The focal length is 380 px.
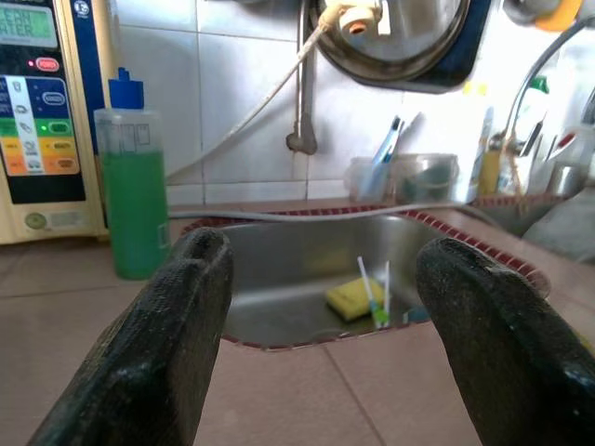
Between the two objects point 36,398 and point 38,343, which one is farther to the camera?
point 38,343

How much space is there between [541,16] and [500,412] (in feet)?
3.002

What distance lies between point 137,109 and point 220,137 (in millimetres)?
273

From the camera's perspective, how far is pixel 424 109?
0.747m

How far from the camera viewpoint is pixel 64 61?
37.7 cm

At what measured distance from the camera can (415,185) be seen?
669 mm

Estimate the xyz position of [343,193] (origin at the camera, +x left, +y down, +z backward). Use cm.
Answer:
(-8.6, -5.0, -73.7)

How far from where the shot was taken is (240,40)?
1.954 ft

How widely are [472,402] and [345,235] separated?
588mm

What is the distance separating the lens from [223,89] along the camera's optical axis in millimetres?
608

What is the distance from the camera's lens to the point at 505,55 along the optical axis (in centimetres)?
77.0

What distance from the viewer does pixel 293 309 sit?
63.6 centimetres

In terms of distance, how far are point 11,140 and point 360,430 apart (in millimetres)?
424

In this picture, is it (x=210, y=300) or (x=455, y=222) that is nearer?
(x=210, y=300)

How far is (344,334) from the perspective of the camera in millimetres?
591

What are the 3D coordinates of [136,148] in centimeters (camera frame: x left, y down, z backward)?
(15.4, -6.7, -35.2)

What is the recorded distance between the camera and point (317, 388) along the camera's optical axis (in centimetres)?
26.4

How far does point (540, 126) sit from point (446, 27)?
0.326 meters

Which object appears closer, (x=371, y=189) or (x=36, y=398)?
(x=36, y=398)

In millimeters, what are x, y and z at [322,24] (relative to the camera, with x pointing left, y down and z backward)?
(-29, -249, -478)

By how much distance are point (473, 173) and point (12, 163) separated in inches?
28.11

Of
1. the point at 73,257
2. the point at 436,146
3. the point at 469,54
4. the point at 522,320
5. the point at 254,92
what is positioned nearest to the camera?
the point at 522,320

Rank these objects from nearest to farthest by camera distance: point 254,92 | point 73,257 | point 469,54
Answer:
point 73,257 → point 254,92 → point 469,54
